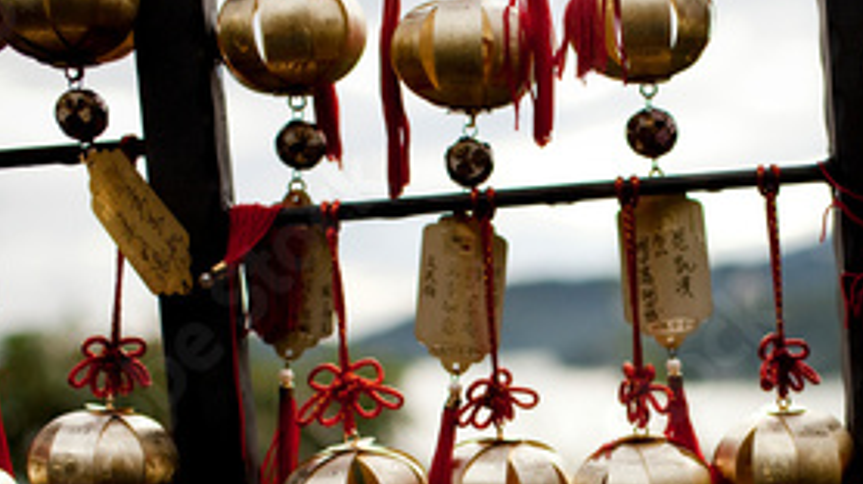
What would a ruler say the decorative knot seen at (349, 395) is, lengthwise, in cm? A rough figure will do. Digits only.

4

